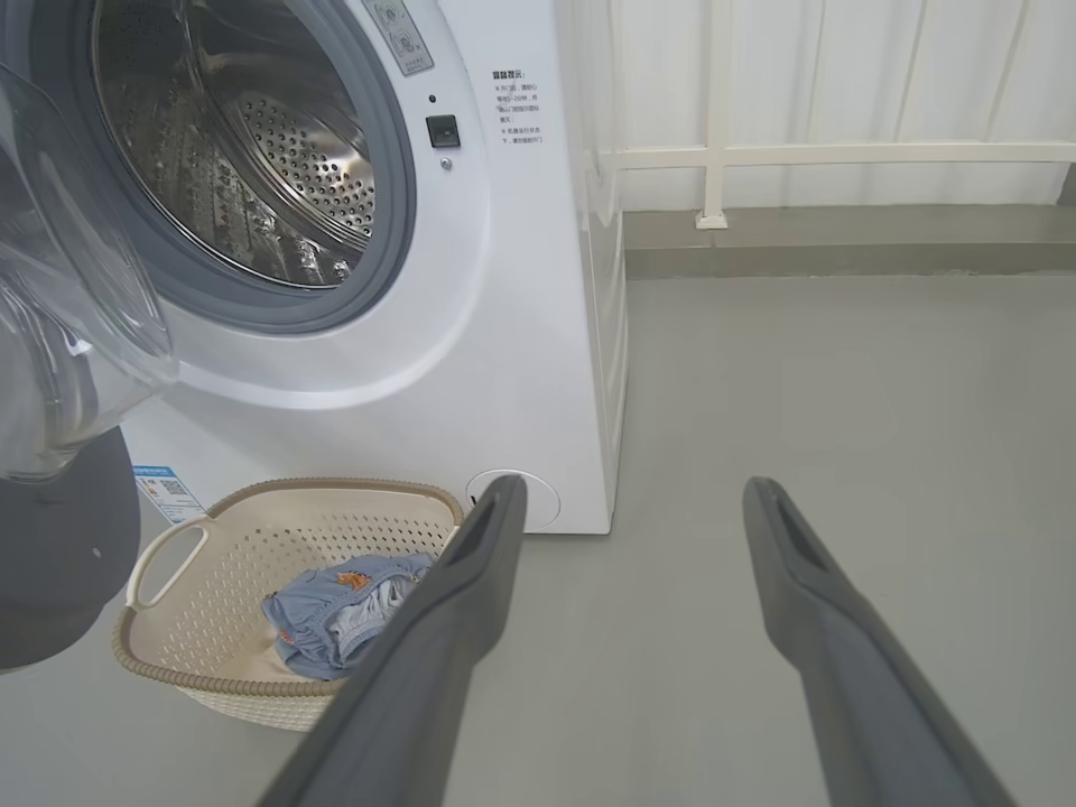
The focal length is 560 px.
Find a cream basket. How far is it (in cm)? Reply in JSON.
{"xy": [226, 582], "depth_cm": 55.4}
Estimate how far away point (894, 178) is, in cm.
121.4
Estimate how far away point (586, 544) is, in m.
0.641
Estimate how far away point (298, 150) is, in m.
0.634
